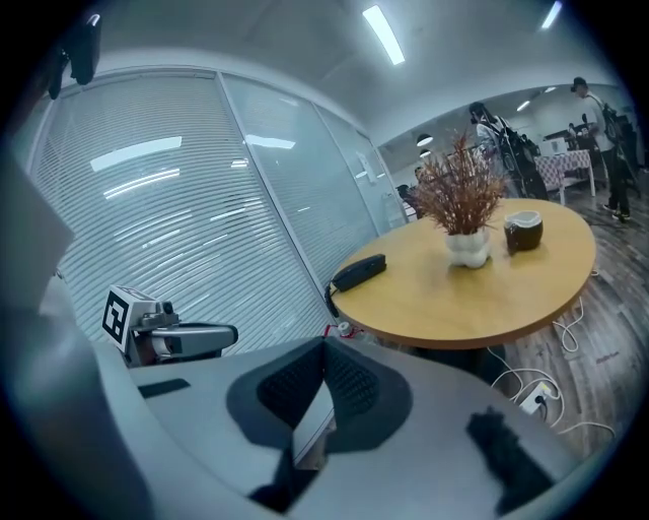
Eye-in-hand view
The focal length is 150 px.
Query: What's the camera depth reading for the telephone at pixel (359,271)?
Result: 48.1 centimetres.
Query: What's the distance to point (432,344) from the camera position?
Result: 18.6 centimetres.
Query: Would point (201,149) be more than 30 centimetres from the camera in this shot?
Result: Yes.
Query: Can you estimate how far point (222,264) is from the telephone at pixel (359,271)?
Result: 50.6 centimetres.
